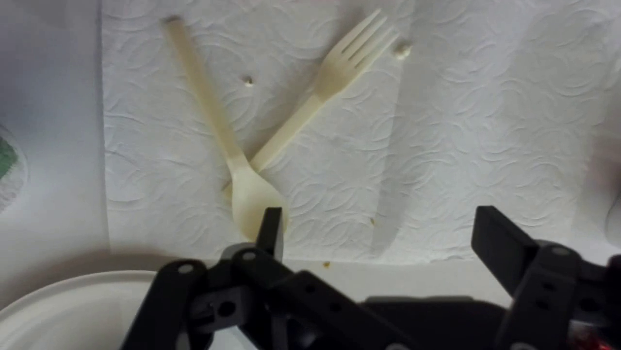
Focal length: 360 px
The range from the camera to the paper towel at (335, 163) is two hundred forty-seven millimetres.
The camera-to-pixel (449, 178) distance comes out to two hundred sixty-seven millimetres.
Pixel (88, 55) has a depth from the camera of two hundred millimetres.
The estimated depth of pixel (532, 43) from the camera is two hundred forty-eight millimetres.
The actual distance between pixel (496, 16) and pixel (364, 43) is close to ninety-three millimetres.
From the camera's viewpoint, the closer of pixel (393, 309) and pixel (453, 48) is pixel (393, 309).
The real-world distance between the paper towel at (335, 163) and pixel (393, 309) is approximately one hundred sixty millimetres.
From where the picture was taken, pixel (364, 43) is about two hundred twenty-seven millimetres away.
